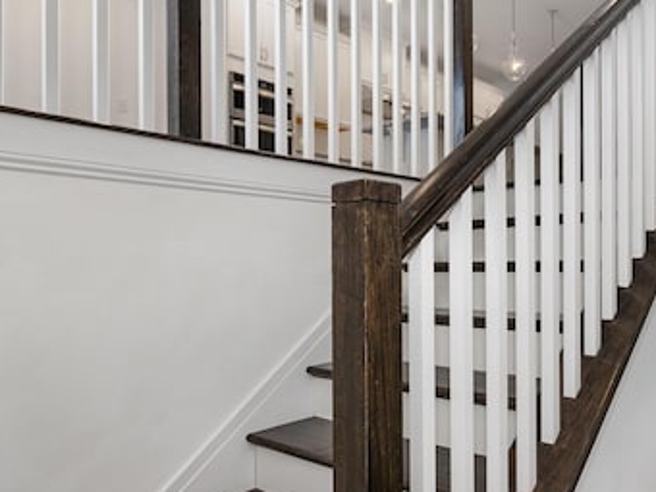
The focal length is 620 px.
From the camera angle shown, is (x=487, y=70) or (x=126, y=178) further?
(x=487, y=70)

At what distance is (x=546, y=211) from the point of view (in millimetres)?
1210

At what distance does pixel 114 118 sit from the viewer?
4.40 meters

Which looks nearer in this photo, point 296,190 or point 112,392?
point 112,392

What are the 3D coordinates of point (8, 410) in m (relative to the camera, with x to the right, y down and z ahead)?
(-0.74, 0.40, 1.60)

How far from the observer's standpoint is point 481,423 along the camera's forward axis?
1.47 metres

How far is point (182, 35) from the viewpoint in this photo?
77.6 inches

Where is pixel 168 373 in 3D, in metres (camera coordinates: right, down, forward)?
(-0.44, 0.37, 1.86)

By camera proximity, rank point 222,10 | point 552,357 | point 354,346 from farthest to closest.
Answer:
1. point 222,10
2. point 552,357
3. point 354,346

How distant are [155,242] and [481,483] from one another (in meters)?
1.12

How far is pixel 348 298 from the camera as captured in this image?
2.89 ft

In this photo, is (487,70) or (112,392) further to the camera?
(487,70)

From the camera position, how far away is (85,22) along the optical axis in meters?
4.14

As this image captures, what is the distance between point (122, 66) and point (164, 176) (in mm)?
2653

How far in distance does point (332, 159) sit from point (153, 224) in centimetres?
76

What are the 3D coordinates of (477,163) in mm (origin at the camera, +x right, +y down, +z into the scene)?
(261, -143, 1043)

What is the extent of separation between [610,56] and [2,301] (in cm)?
159

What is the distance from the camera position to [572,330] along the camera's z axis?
127 cm

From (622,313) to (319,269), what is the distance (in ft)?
3.66

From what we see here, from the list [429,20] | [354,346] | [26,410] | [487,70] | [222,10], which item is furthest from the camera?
[487,70]

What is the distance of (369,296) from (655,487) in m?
1.19

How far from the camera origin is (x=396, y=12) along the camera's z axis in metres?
2.56

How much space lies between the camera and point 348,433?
2.86 ft
